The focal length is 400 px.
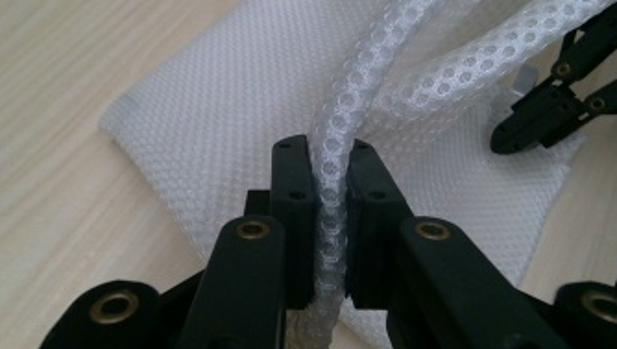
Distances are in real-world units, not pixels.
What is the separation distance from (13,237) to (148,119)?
8.3cm

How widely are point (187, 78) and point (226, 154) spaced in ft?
0.18

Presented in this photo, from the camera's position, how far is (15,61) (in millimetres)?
216

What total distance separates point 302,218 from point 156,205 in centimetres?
13.5

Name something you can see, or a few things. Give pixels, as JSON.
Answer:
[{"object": "mesh", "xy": [379, 32]}]

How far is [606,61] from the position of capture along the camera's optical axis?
25.6cm

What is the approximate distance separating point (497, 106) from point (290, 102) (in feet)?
0.38

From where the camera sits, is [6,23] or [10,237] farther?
[6,23]

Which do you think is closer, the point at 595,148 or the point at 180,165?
the point at 180,165

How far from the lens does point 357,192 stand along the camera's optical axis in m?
0.09

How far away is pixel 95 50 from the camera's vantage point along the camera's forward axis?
0.734 feet

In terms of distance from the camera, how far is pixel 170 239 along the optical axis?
0.19m

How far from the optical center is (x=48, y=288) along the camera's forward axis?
0.17 meters

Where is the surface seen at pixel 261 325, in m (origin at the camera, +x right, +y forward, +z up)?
(-0.006, 0.053, -0.020)

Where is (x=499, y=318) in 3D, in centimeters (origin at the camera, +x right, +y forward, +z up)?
(2.5, 5.4, -1.9)

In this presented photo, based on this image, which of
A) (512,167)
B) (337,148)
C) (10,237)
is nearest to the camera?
(337,148)

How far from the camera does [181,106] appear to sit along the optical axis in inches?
8.06

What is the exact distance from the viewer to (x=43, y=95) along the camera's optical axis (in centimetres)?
21.0
